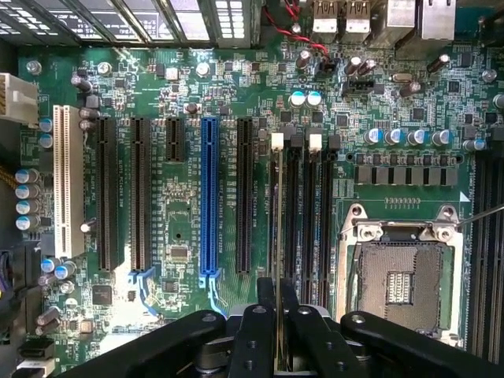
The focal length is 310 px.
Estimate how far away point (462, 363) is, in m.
0.076
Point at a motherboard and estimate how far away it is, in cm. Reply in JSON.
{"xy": [239, 167], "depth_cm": 18.2}
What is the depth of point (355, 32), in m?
0.167
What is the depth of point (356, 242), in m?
0.186
